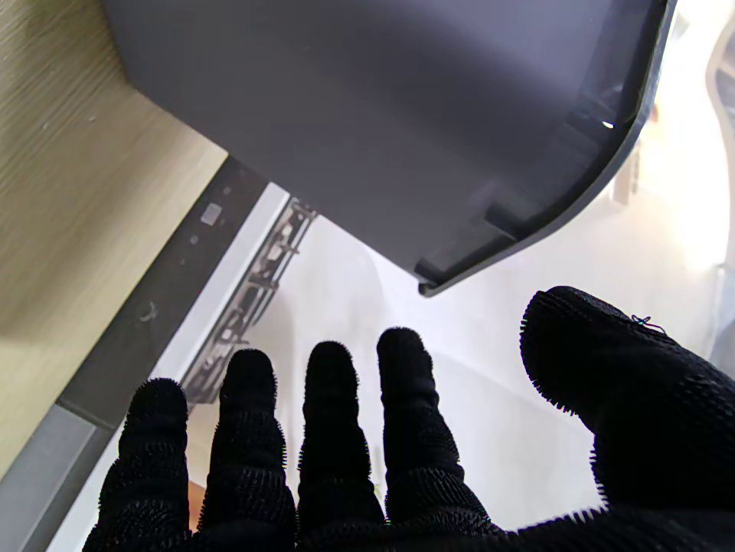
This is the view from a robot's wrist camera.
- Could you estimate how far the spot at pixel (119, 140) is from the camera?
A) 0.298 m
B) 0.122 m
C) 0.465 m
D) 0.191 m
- A
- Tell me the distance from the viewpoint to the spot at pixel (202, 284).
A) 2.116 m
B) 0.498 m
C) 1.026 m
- B
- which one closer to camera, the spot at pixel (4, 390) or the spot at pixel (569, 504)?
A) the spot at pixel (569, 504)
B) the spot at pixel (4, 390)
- B
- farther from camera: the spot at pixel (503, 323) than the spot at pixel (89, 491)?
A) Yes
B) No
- A
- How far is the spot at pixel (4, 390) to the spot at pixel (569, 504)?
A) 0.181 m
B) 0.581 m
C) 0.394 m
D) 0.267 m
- B
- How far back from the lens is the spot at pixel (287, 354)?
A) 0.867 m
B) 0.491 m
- B
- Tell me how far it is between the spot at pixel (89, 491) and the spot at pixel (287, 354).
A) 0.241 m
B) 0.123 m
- A
